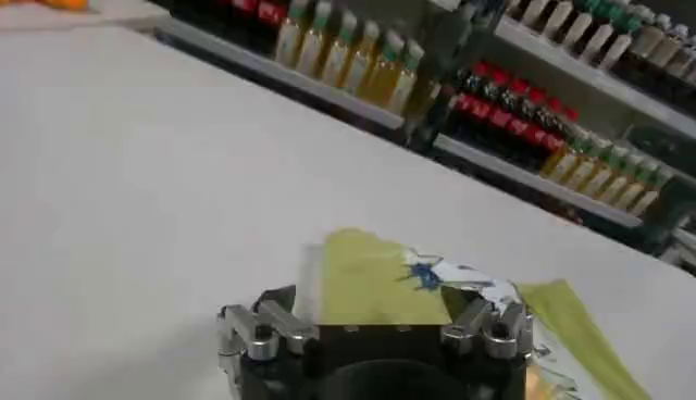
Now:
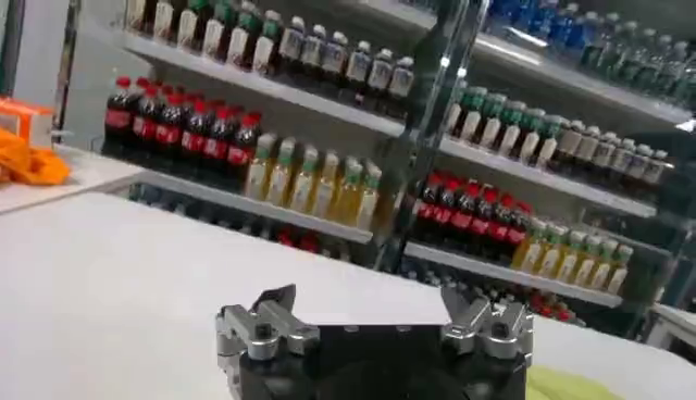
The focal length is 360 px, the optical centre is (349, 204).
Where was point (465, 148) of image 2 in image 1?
[524, 35]
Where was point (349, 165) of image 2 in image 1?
[389, 40]
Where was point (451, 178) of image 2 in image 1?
[498, 69]
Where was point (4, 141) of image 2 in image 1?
out of view
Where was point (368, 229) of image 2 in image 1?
[399, 114]
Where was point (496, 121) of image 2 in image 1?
[568, 5]
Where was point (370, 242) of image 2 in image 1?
[400, 129]
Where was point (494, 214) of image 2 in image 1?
[535, 116]
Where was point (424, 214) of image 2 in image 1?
[462, 107]
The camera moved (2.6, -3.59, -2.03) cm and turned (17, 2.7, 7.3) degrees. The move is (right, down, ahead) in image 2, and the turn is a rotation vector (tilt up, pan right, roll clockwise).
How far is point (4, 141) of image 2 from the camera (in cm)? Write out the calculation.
In image 1: out of view, so can't triangulate
Depth ≈ 56.4 cm
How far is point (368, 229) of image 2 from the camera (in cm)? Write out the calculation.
In image 1: (399, 114)
Lens distortion: small
With the camera's turn undone = (399, 114) rotated by (-17, -2.7, -7.3) degrees = (376, 218)
Shift in y = 218 − 229 = -11 px
Pixels from centre = 218 − 204 = 14 px
Depth = (focal length × move down − pixels from centre × move ahead) / shift = (360 × (-3.59) − 14 × (-2.03)) / (-11) = (-1292.4 − (-28.42)) / (-11) = -1263.98 / (-11) = 114.9 cm
